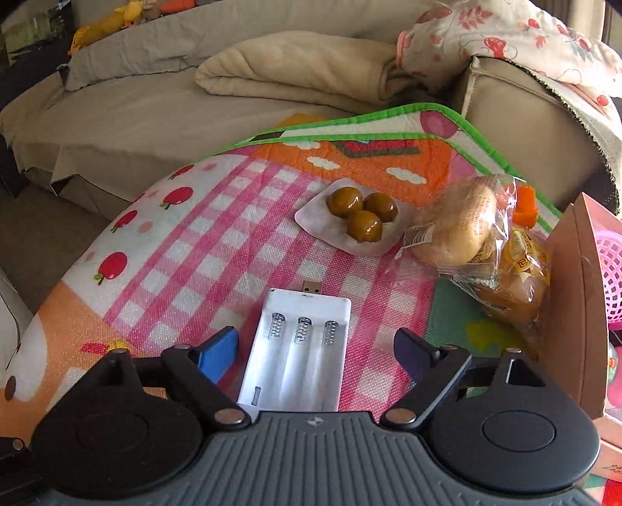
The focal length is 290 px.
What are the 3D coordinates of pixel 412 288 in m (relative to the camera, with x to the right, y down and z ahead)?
(0.064, 0.017, 0.183)

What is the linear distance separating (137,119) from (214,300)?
0.679m

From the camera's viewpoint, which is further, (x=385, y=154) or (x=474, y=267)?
(x=385, y=154)

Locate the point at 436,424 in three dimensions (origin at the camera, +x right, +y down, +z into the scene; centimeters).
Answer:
(2.6, 3.5, 5.2)

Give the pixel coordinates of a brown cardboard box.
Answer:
(575, 311)

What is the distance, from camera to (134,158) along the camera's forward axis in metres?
0.526

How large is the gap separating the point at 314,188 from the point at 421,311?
5.33 inches

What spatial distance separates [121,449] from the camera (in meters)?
0.038

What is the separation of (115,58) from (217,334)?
1722 millimetres

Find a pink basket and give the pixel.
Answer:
(610, 272)

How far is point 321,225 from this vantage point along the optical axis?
0.700ft

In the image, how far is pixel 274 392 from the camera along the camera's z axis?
133 millimetres

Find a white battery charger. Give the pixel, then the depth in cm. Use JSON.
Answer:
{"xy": [297, 350], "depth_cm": 14.7}

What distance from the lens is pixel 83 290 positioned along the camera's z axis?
16.9 cm

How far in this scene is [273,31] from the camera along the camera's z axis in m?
0.732

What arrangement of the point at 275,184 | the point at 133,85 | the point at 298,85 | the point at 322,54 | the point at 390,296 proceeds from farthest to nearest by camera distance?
1. the point at 133,85
2. the point at 298,85
3. the point at 322,54
4. the point at 275,184
5. the point at 390,296

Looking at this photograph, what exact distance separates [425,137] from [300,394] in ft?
0.954

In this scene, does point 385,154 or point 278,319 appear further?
point 385,154

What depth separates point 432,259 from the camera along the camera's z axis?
16.1 centimetres

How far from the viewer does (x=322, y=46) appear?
0.463 meters
